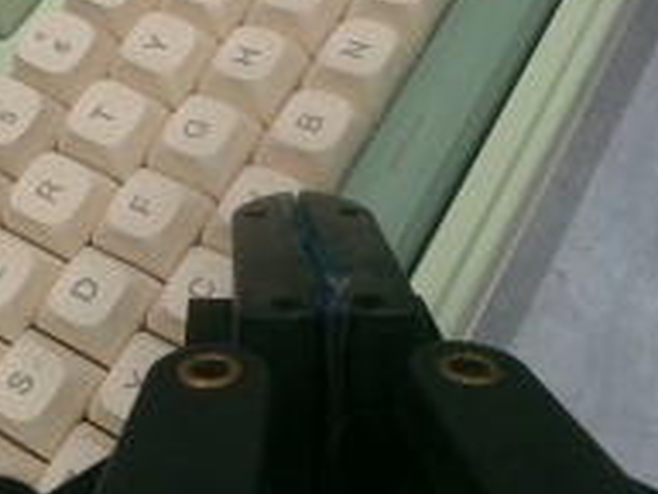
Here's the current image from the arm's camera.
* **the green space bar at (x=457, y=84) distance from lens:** 142 mm
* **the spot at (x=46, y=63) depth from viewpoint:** 148 mm
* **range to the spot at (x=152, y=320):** 126 mm
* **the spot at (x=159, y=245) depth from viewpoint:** 131 mm
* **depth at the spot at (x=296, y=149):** 137 mm
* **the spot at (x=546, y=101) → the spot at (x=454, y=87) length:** 20 mm
